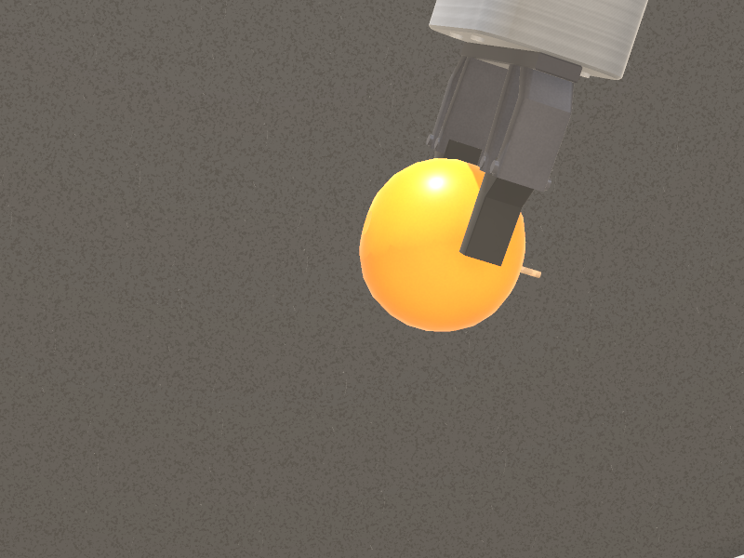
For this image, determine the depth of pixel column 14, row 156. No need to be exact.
Roughly 2.8 meters from the viewpoint.
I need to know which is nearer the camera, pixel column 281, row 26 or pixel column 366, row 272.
Pretty sure it's pixel column 366, row 272.
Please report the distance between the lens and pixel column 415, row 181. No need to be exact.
The depth is 0.6 meters.
